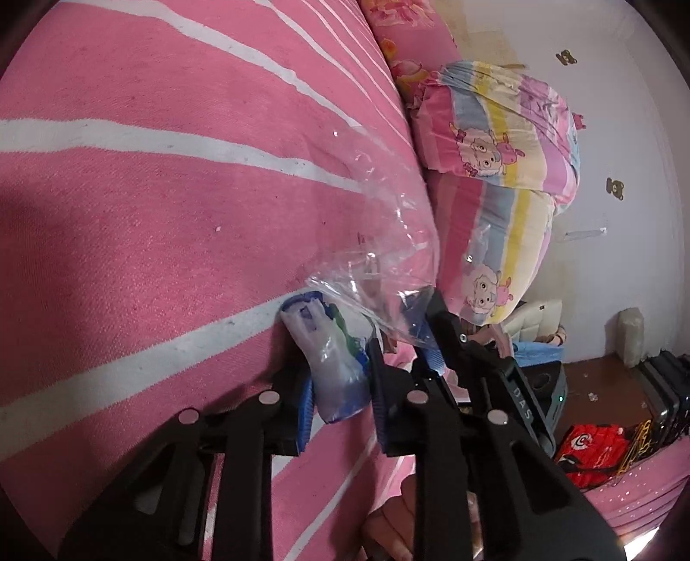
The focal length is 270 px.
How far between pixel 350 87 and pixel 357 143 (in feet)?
0.241

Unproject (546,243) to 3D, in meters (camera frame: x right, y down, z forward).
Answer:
(0.462, -0.085, 0.469)

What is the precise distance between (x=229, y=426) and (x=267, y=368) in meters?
0.034

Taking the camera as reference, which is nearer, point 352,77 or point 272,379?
point 272,379

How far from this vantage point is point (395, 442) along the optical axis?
0.065 m

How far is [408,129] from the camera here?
464 millimetres

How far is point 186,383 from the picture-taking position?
2.49 inches

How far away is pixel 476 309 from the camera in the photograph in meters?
0.485

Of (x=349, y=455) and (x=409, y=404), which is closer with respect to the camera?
(x=409, y=404)

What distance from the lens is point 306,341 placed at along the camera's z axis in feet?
0.328

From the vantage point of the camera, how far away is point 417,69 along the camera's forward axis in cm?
40.7

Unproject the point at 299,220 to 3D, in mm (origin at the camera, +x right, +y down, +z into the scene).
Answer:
(-21, -29, 123)

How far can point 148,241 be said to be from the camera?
0.188ft

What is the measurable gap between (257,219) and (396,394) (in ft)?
0.272

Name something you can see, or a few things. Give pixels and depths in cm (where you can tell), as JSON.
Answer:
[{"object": "clear plastic bag", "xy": [380, 241]}, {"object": "pink striped bed sheet", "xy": [151, 215], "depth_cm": 5.8}, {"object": "folded cartoon quilt", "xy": [495, 143], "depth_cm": 36.7}, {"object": "red bag", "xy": [594, 449]}]

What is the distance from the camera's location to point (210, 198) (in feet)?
0.256

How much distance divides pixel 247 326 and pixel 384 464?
0.610 ft

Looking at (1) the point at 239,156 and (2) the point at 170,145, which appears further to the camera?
(1) the point at 239,156
